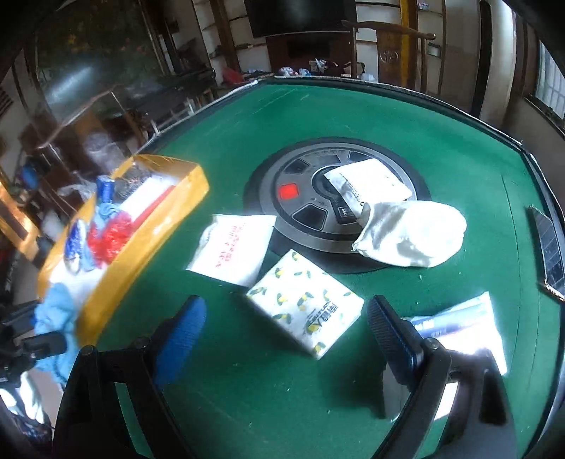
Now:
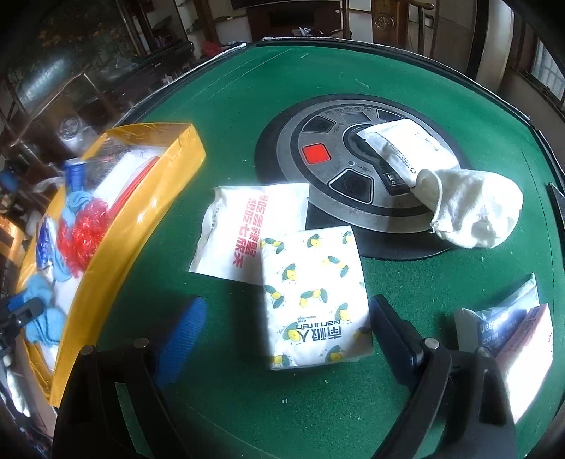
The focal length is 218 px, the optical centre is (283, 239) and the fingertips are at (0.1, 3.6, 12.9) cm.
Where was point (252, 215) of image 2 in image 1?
[233, 236]
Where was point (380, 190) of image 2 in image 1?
[331, 220]
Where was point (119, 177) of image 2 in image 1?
[142, 196]
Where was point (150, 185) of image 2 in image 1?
[166, 207]
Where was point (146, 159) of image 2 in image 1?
[164, 185]
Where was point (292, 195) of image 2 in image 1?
[262, 223]
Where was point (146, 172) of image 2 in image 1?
[164, 197]
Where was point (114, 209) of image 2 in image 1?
[138, 222]
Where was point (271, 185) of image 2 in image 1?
[250, 216]
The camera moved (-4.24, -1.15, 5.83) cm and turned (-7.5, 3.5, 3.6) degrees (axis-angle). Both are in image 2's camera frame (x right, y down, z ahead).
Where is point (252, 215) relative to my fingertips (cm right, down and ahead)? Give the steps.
In image 1: (233, 236)
Lens distortion: small
With the camera's turn undone = (233, 236) rotated by (7.5, -3.5, -3.6) degrees = (217, 211)
Shift in x = 217 − 252 = -35 px
Pixels from centre = 217 − 283 = -66 px
Depth = (focal length × move right − pixels from centre × move ahead) ÷ shift = (218 × (-4.24) − (-66) × 5.83) ÷ (-35) = (-924.32 − (-384.78)) ÷ (-35) = -539.54 ÷ (-35) = 15.4 cm
Right of the camera = (x − centre x) × depth ÷ focal length = (252 − 283) × 15.4 ÷ 218 = -2.2 cm
Down from the camera = (y − centre y) × depth ÷ focal length = (215 − 239) × 15.4 ÷ 218 = -1.7 cm
Offset = (right, down, depth) − fingertips = (-2.2, -1.7, 15.4) − (0.1, 3.6, 12.9) = (-2.3, -5.3, 2.5) cm
Would the fingertips close on that exact spot? no
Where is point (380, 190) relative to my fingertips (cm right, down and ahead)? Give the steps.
In image 1: (331, 220)
Lens distortion: too large to triangulate
Estimated depth ≈ 15.5 cm
Right of the camera ≈ 7.6 cm
Down from the camera ≈ -3.8 cm
Offset = (right, down, depth) − fingertips = (7.6, -3.8, 15.5) − (0.1, 3.6, 12.9) = (7.5, -7.4, 2.6) cm
Would the fingertips close on that exact spot? no
